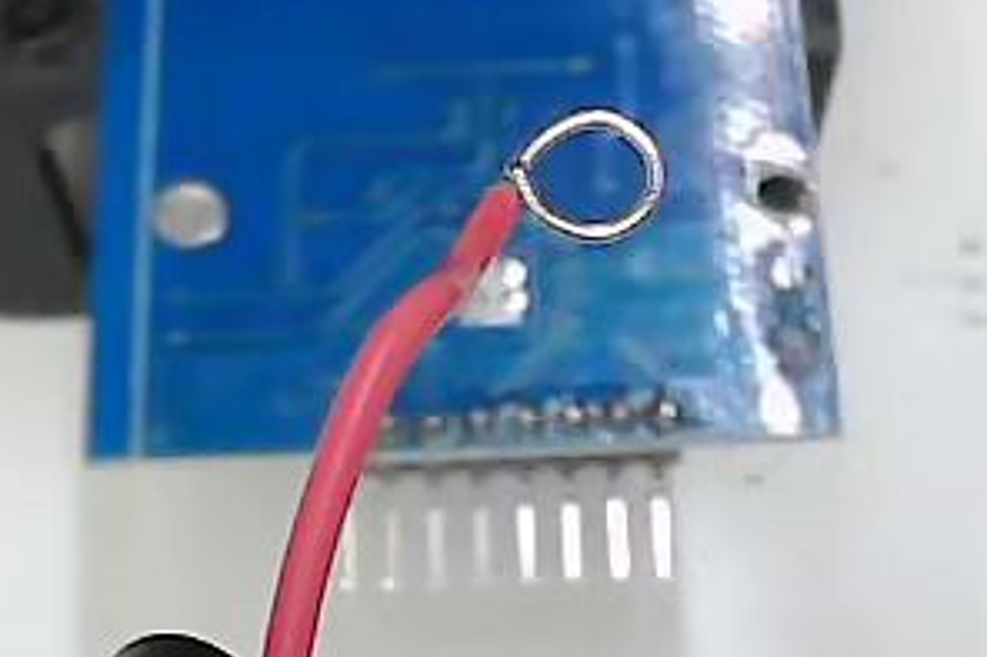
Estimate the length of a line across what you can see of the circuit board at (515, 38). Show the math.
True span: about 8.4 cm
Edges: (109, 55), (799, 27)
Apparent span = sqrt((799 - 109)^2 + (55 - 27)^2) = 691 px
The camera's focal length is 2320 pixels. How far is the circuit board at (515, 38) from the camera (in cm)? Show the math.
Depth = focal length * true span / apparent span = 2320 * 8.4 / 691 = 28.2 cm
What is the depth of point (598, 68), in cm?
27.4
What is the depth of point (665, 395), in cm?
25.6
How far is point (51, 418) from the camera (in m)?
0.342
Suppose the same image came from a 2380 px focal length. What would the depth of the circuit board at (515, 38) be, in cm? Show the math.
Depth = focal length * true span / apparent span = 2380 * 8.4 / 691 = 28.9 cm
